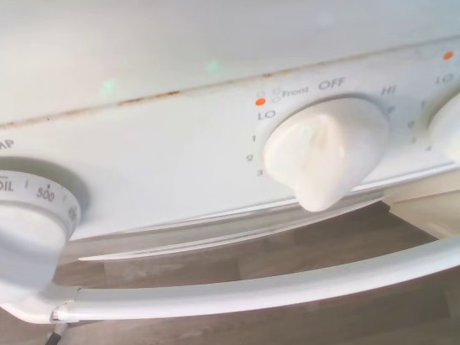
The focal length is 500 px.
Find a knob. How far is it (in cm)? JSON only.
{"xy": [322, 151], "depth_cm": 18.7}
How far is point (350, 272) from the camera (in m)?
0.284
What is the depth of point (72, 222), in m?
0.194
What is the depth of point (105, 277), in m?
1.052
